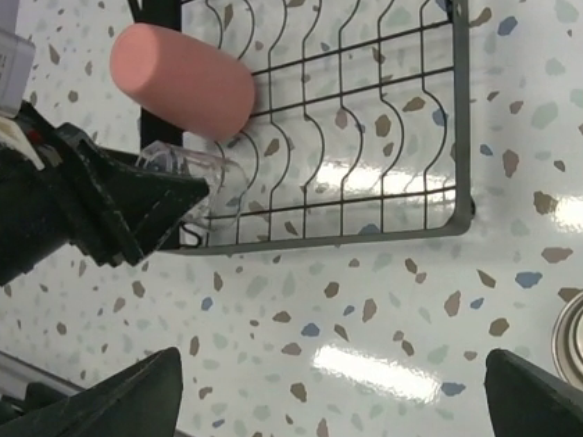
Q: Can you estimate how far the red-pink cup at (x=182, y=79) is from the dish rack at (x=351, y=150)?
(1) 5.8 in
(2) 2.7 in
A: 1
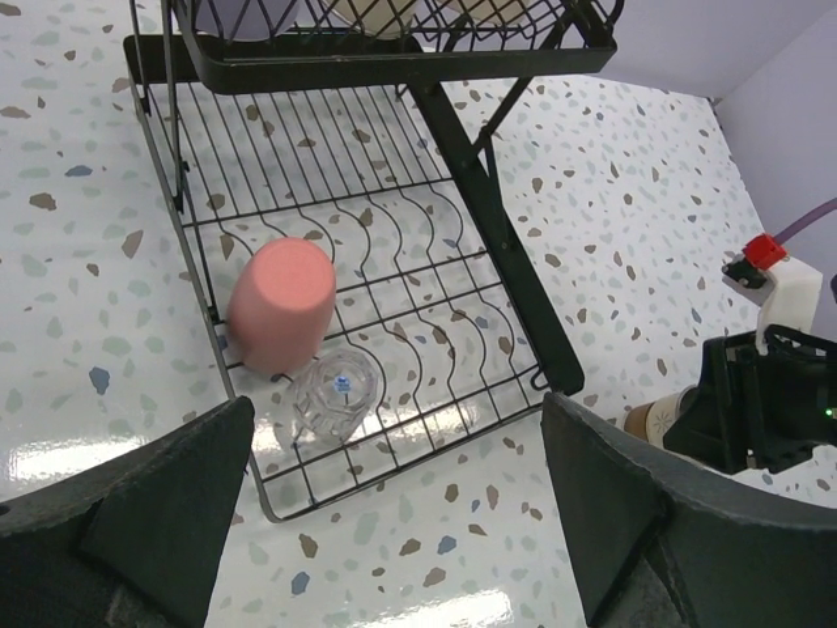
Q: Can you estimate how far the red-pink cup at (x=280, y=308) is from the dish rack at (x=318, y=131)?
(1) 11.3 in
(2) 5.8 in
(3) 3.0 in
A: 1
